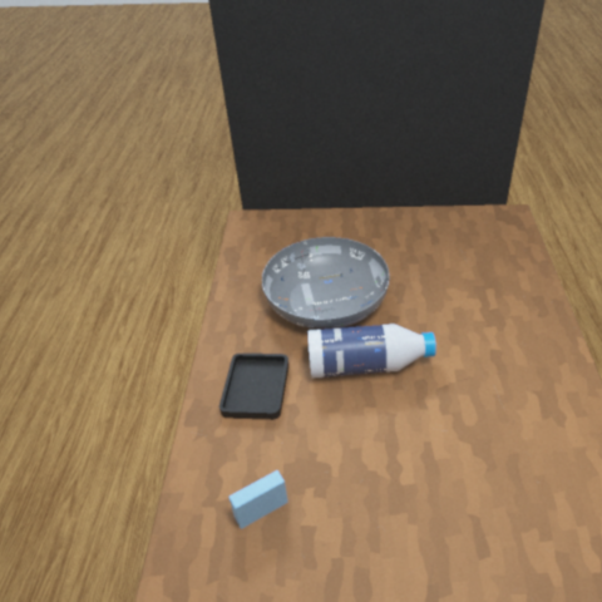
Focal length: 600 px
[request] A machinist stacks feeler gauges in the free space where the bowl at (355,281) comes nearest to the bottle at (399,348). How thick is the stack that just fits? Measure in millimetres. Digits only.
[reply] 16
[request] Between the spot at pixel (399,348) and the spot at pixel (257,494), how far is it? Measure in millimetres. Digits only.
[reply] 237
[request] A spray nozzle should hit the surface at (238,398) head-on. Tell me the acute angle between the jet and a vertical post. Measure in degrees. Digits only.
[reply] 0
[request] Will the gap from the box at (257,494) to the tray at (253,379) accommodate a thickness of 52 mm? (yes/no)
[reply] Yes.
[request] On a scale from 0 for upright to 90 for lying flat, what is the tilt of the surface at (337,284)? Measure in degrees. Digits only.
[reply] 90
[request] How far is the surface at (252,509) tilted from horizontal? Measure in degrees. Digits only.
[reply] 90
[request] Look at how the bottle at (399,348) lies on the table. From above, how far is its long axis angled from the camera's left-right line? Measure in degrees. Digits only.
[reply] 2
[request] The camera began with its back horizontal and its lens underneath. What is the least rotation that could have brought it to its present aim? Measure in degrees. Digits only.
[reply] 48
